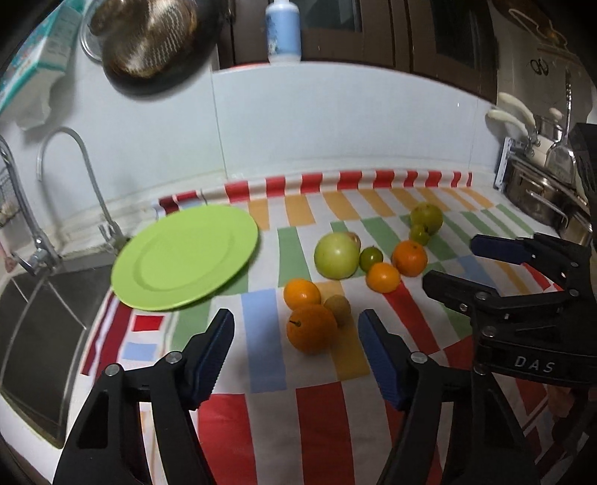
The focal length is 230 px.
What is the depth value of the large green apple at <335, 256>? Measure in cm. Digits only.
22.7

Depth estimate for the brown kiwi at <337, 309>, please. Measure in cm. Digits only.
19.4

how much farther is the empty green plate at <185, 257> compared to the surface at <275, 428>
Measure in cm. Digits only.
15.6

Say the depth of the white tiled wall at <335, 123>. Measure in cm. Digits only.
36.4

the striped cloth at <320, 421> or the surface at <432, 325> nearer to camera
striped cloth at <320, 421>

Estimate the depth separation of the surface at <191, 269> relative to the surface at <154, 329>. Measure in cm. Digits only.
6.9

What is the direct line distance between the surface at <275, 428> and the empty green plate at <185, 257>? Measure in cm. Digits only.
24.0

